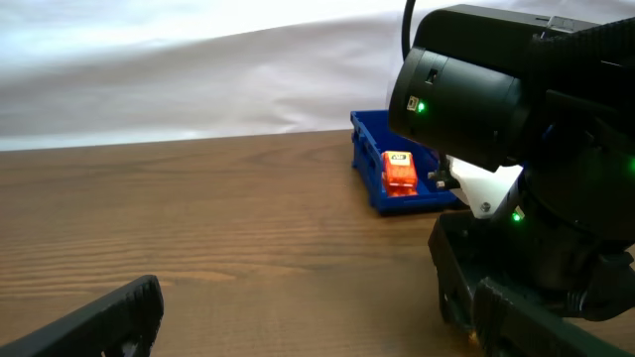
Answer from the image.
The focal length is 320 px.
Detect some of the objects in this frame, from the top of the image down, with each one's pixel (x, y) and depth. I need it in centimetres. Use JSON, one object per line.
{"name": "blue plastic basket", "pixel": [371, 135], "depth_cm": 50.1}
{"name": "orange package", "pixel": [400, 178], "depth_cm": 40.2}

